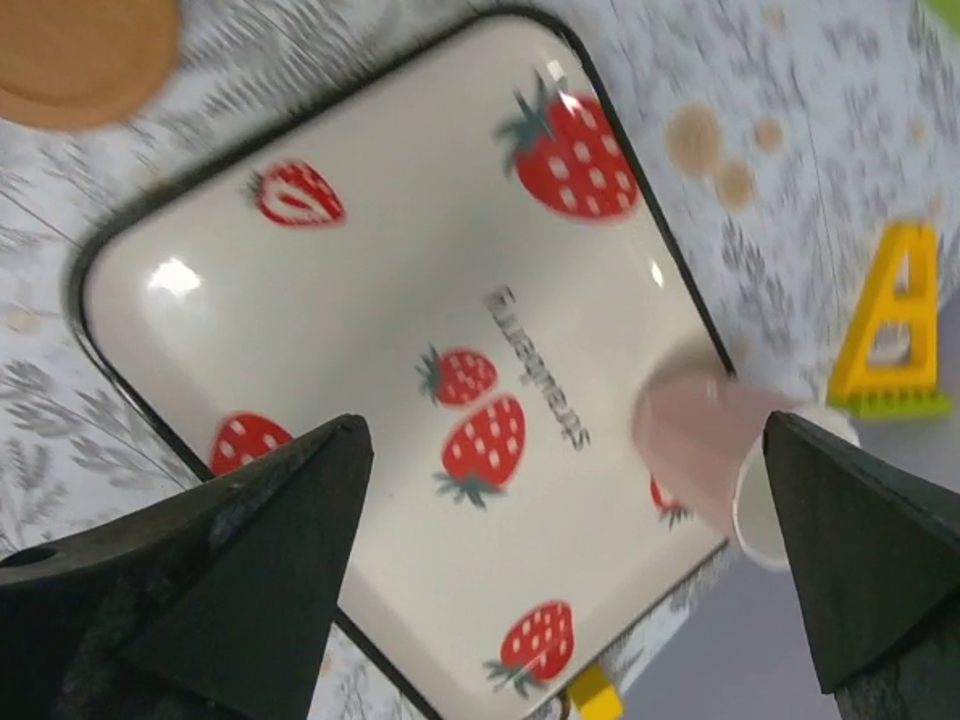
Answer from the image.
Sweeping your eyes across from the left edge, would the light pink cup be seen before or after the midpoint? after
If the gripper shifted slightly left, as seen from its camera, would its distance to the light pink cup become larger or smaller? larger
